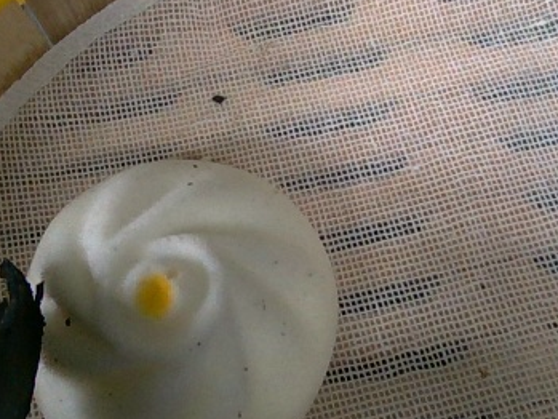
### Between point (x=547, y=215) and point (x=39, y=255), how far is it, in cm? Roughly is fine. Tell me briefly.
In the real scene, point (x=39, y=255) and point (x=547, y=215) are separated by 10 cm, point to point.

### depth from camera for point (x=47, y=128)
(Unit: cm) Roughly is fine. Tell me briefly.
From the lens, point (x=47, y=128) is about 14 cm away.

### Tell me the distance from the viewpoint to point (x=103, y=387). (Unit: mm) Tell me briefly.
Point (x=103, y=387) appears at a camera distance of 97 mm.

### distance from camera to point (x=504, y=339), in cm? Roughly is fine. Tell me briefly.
From the viewpoint of this photo, point (x=504, y=339) is 13 cm away.

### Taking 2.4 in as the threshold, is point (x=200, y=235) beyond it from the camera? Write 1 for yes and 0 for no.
1

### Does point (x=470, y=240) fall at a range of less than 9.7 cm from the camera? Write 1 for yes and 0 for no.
0

